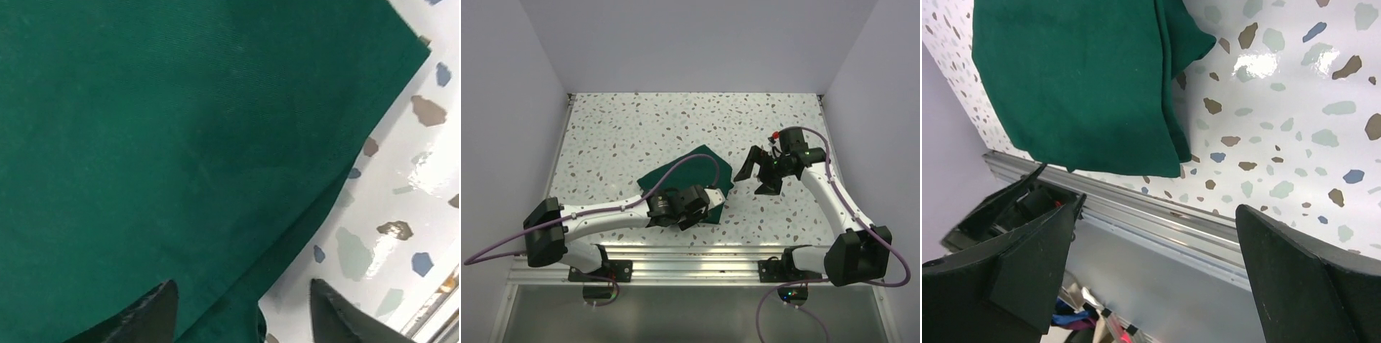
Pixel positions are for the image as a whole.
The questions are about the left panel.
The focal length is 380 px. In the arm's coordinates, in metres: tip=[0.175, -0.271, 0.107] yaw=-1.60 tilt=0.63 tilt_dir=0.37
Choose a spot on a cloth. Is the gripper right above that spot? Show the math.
Cloth: pixel (143, 132)
Spot straight below the gripper: (264, 259)
Error right in the image ≈ -0.054 m
Error up in the image ≈ 0.056 m
Image right, in the arm's axes = (cos(yaw), sin(yaw)) = (cos(-1.60), sin(-1.60)) = (-0.029, -1.000)
Image up, in the arm's axes = (-sin(yaw), cos(yaw)) = (1.000, -0.029)
Move = error right · image right + error up · image up = -0.054 · (-0.029, -1.000) + 0.056 · (1.000, -0.029) = (0.058, 0.052) m
Target = tip + move = (0.175, -0.271) + (0.058, 0.052) = (0.233, -0.219) m
Distance to move = √(0.058² + 0.052²) = 0.078 m
Lined up (within 0.02 m)? 0.078 ≥ 0.02, so no
